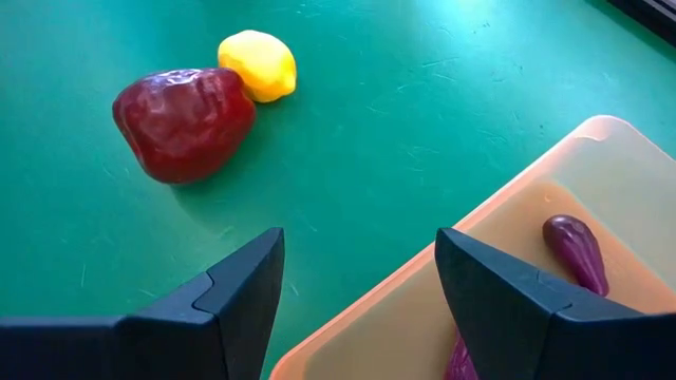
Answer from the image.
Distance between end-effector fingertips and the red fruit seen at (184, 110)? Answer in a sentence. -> The gap from the gripper tips to the red fruit seen at (184, 110) is around 6.6 in.
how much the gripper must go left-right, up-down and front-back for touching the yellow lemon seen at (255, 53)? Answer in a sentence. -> From the current fingertip position, the yellow lemon seen at (255, 53) is reached by moving 2.9 in left, 2.5 in up and 7.0 in forward.
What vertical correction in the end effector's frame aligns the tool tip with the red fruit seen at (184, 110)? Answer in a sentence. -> The gripper's vertical error to the red fruit seen at (184, 110), expressed in its own frame, is 1.1 in up.
